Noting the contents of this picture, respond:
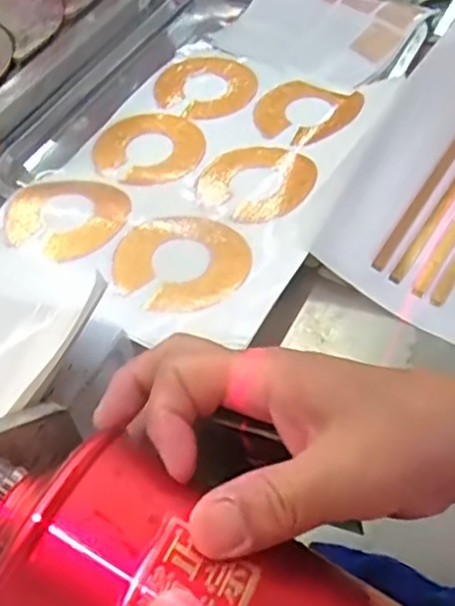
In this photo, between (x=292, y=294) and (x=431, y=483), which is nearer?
(x=431, y=483)

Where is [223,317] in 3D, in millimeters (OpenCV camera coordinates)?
(-3, 8, 402)

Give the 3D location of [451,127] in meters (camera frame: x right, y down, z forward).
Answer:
(0.196, -0.153, 0.584)

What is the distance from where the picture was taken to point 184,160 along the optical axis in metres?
0.521

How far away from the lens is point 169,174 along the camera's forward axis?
0.512 metres

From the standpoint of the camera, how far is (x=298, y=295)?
0.444 m

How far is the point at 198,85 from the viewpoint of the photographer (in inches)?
22.76

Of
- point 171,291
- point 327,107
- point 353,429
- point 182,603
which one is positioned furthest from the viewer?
point 327,107

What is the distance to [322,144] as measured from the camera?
20.13 inches

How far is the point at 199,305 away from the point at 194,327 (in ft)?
0.052

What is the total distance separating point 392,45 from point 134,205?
0.935ft

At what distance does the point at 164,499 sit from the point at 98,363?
15.1 centimetres

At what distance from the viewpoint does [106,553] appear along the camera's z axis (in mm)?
215

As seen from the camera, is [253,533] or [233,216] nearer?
[253,533]

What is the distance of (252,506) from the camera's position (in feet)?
0.730

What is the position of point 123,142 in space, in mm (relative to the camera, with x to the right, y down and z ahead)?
(-85, -130, 534)

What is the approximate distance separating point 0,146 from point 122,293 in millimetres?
197

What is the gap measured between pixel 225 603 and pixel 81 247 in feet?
0.948

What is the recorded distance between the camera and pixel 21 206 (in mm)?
483

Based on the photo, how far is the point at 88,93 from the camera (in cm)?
58.5

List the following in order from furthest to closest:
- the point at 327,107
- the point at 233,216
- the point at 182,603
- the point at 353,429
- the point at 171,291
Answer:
the point at 327,107 > the point at 233,216 > the point at 171,291 > the point at 353,429 > the point at 182,603

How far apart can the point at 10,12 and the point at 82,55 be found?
122 mm

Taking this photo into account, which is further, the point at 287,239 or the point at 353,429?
the point at 287,239
